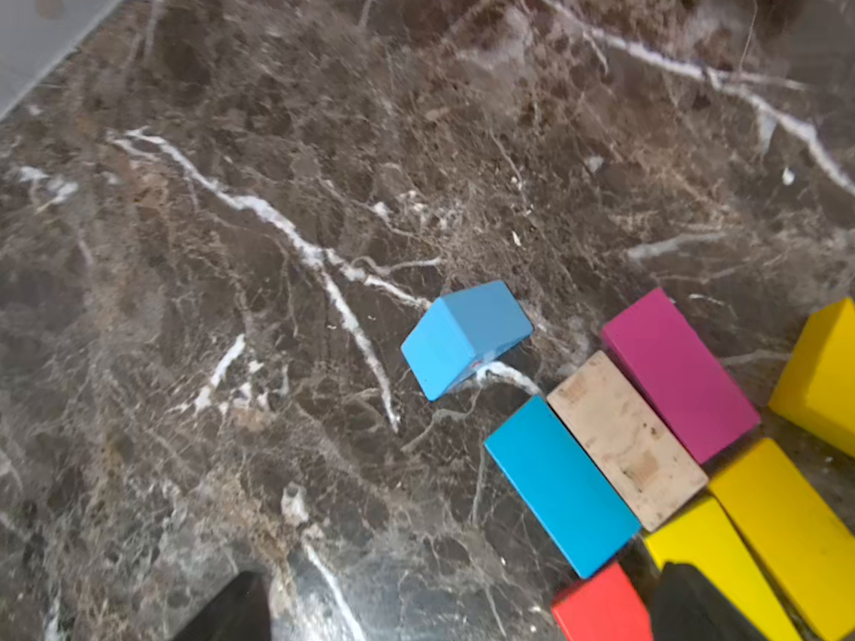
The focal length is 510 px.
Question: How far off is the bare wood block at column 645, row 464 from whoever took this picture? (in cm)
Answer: 19cm

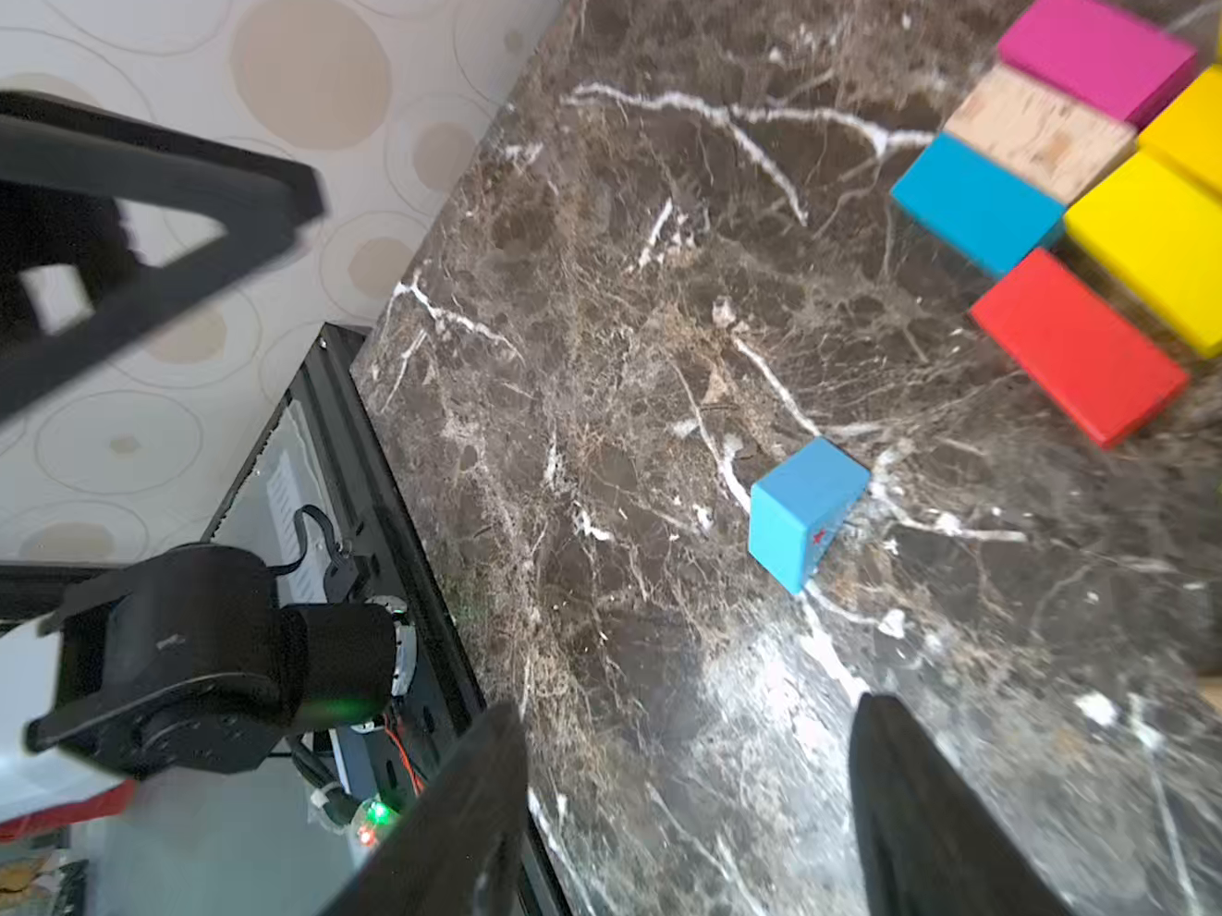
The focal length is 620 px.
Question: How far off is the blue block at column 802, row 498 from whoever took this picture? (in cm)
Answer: 24cm

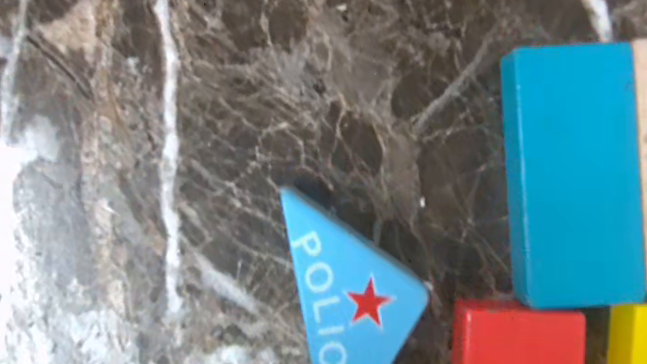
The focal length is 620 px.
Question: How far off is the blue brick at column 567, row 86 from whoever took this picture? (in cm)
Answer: 15cm

